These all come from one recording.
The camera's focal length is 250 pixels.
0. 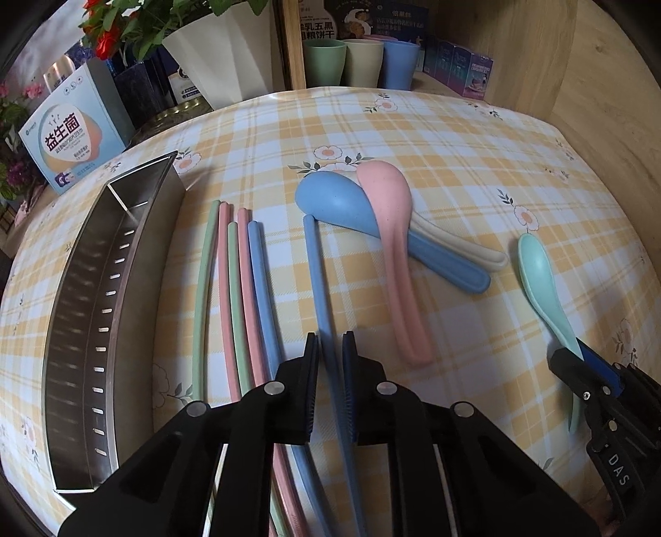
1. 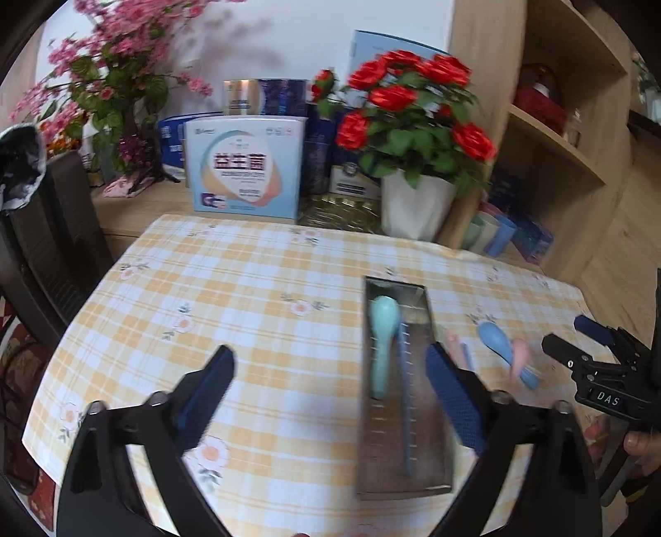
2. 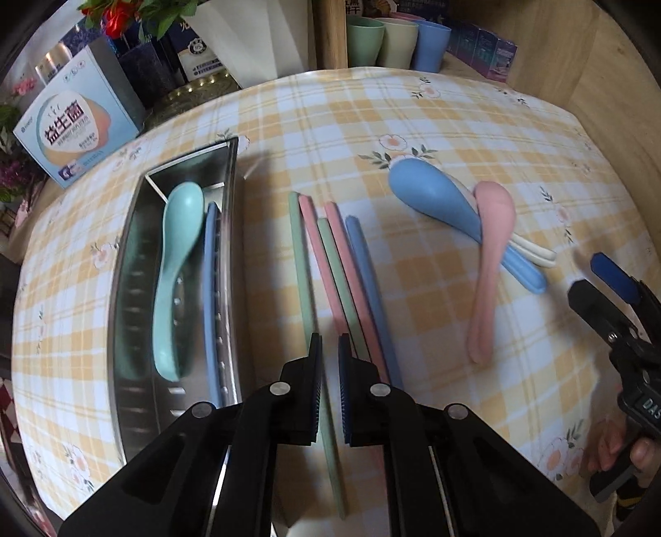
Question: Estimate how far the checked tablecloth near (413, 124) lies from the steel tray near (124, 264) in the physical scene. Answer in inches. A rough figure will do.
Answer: The actual distance between the steel tray near (124, 264) and the checked tablecloth near (413, 124) is close to 11 inches.

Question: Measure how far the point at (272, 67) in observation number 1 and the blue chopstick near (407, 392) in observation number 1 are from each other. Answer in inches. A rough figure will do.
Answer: The straight-line distance between the point at (272, 67) in observation number 1 and the blue chopstick near (407, 392) in observation number 1 is 34 inches.

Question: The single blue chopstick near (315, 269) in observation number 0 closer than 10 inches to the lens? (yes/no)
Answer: yes

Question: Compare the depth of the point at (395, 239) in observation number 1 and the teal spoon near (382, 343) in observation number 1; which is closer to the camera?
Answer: Between the point at (395, 239) in observation number 1 and the teal spoon near (382, 343) in observation number 1, the lens is nearest to the teal spoon near (382, 343) in observation number 1.

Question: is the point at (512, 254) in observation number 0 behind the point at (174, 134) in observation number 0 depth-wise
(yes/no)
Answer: no

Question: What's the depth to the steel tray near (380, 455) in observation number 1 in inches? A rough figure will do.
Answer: The distance from the camera to the steel tray near (380, 455) in observation number 1 is 8 inches.

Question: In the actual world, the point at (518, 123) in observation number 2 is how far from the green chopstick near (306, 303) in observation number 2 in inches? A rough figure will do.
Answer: The distance of the point at (518, 123) in observation number 2 from the green chopstick near (306, 303) in observation number 2 is about 15 inches.

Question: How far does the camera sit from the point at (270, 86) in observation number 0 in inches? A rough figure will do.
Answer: The estimated depth of the point at (270, 86) in observation number 0 from the camera is 12 inches.

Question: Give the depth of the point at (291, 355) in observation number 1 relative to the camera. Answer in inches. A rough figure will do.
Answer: From the lens, the point at (291, 355) in observation number 1 is about 12 inches away.

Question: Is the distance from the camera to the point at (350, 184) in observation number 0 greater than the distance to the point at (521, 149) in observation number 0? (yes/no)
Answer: no

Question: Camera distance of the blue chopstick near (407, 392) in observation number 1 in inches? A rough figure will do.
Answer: Along the camera's viewing axis, the blue chopstick near (407, 392) in observation number 1 is 11 inches out.

